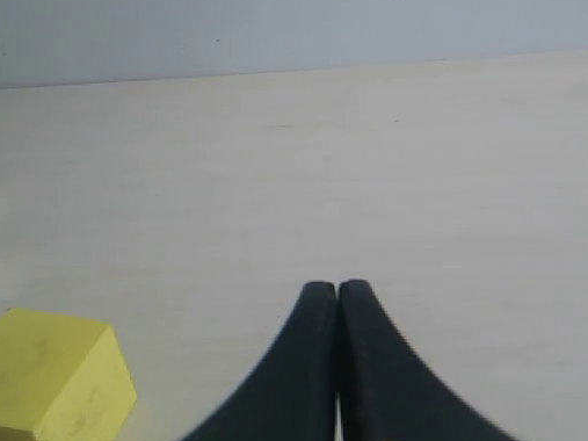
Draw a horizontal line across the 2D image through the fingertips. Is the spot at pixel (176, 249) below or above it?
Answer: The spot at pixel (176, 249) appears above the fingertips in the 2D image.
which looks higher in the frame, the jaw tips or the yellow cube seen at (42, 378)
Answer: In the frame, the jaw tips appear higher than the yellow cube seen at (42, 378).
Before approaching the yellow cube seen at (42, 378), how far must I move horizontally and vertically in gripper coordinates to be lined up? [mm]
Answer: Go 129 millimeters left and 107 millimeters down.
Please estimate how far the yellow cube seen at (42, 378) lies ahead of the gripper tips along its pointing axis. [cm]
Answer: 11.0 centimeters along the approach axis.
